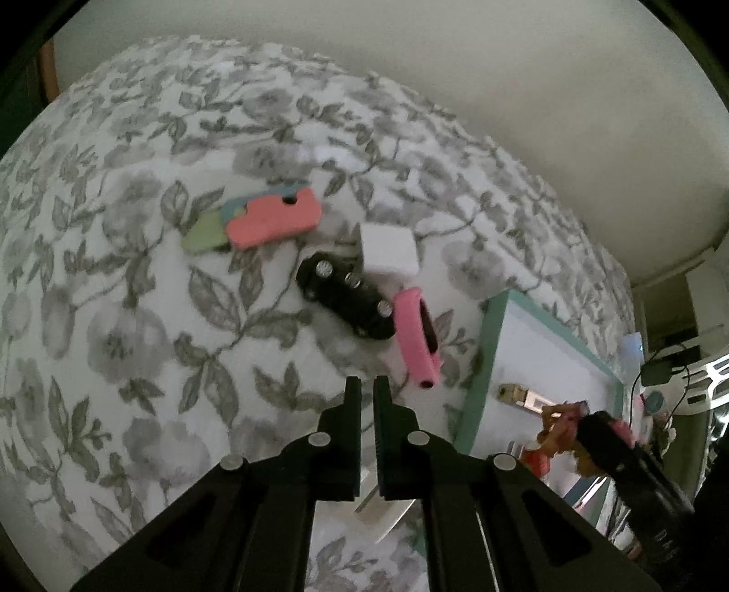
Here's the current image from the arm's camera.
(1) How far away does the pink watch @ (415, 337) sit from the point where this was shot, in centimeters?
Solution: 16.1
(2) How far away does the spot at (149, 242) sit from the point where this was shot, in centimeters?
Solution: 16.1
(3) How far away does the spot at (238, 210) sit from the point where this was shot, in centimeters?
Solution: 17.3
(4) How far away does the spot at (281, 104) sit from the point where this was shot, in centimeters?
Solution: 24.1
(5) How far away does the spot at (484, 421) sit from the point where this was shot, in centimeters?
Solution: 20.5
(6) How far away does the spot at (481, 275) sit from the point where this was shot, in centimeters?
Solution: 24.9
